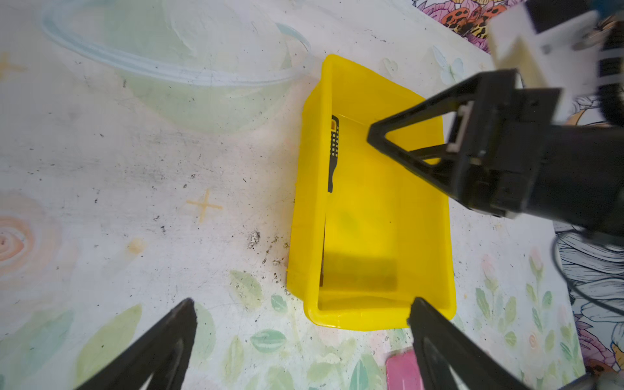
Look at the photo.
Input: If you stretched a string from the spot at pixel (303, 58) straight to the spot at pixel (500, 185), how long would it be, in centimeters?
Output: 26 cm.
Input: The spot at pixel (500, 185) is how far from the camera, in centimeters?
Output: 12 cm.
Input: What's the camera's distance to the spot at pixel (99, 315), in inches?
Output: 7 in.
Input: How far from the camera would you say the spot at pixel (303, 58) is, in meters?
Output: 0.29 m.
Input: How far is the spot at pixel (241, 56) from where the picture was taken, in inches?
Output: 10 in.
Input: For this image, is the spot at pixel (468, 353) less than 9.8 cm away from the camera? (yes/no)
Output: Yes.
